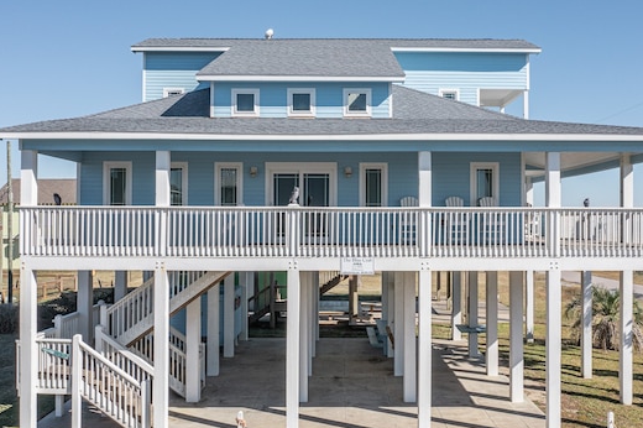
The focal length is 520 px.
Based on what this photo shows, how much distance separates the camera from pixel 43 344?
1234 cm

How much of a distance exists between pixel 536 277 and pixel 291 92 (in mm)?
37740

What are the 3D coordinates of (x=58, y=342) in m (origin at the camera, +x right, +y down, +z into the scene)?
(-6.01, 2.93, 12.28)

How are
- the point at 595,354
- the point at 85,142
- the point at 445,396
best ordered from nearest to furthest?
the point at 85,142 → the point at 445,396 → the point at 595,354

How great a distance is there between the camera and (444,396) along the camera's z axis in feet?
47.4

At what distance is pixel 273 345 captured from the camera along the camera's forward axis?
67.2ft

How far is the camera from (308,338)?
51.7 feet

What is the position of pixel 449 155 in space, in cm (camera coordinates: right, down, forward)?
(368, -169, 1473)

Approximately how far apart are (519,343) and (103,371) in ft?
34.6

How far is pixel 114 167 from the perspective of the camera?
15.3 m

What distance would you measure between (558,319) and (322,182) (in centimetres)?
715

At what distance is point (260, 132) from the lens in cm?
1208

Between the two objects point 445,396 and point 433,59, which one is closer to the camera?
point 445,396

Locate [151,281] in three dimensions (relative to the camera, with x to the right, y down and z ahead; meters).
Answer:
(-4.29, 1.70, 13.41)

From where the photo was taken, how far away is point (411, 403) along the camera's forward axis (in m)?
13.9

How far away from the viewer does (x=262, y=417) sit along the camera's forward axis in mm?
13059

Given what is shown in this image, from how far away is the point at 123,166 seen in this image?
15.3 metres

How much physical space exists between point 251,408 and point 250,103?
28.8 ft

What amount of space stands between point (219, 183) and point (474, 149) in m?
7.23

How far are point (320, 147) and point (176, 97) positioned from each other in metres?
8.20

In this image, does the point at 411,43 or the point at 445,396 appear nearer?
the point at 445,396

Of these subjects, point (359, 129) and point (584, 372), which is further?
point (584, 372)

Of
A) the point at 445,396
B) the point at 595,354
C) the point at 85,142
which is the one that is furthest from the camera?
the point at 595,354
